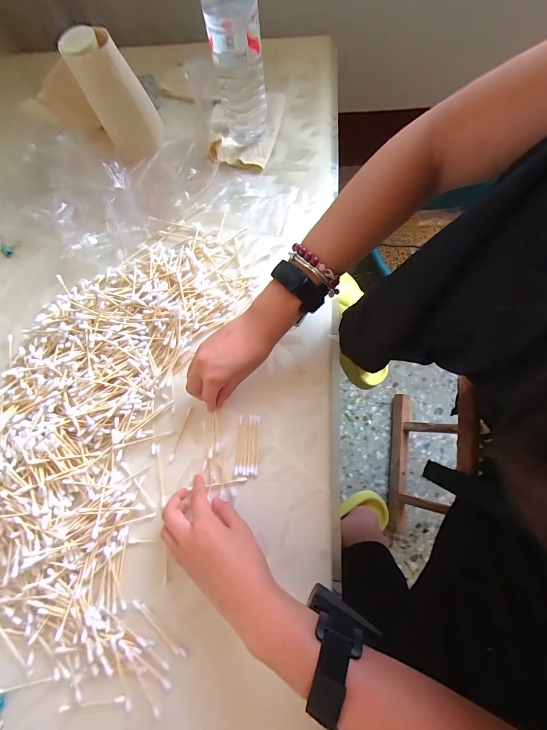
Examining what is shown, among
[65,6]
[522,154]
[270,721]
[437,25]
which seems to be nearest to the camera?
[522,154]

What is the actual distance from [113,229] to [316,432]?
0.40 m

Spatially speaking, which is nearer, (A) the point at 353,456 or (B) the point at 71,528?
(B) the point at 71,528

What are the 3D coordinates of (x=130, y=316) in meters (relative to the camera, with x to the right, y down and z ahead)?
(-0.186, -0.064, 0.398)

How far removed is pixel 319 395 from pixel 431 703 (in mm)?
257

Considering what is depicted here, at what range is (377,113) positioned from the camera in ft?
2.33

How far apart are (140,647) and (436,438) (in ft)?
2.20

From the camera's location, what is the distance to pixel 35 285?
1.438 ft

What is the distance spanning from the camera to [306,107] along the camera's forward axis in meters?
0.47

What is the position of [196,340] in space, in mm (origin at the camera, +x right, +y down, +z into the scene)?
(-101, -32, 399)

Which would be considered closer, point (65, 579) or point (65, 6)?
point (65, 579)

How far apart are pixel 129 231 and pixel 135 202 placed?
46 millimetres

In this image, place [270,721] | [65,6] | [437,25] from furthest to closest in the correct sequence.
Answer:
[65,6]
[437,25]
[270,721]

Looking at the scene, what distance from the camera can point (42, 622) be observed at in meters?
0.32

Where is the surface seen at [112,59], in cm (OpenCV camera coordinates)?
(-19.3, -36.7, 36.7)

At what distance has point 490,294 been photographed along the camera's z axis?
210 mm

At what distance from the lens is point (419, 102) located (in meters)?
0.65

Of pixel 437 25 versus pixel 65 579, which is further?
pixel 437 25

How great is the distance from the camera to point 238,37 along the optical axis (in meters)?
0.34

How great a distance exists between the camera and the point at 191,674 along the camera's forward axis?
306mm

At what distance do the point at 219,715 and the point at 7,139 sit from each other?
80.2 cm

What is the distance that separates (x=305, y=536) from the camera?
13.08 inches

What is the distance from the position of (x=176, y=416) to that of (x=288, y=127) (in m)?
0.46
